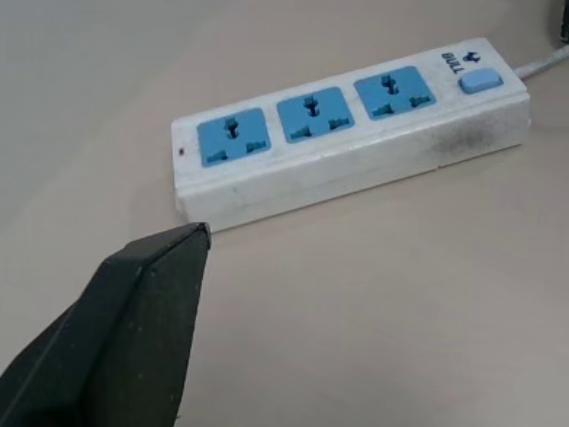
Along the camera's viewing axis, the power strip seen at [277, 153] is 27.2 centimeters out.
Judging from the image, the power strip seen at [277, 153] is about 17.2 centimeters long.
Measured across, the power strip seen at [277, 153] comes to 6.1 centimeters.
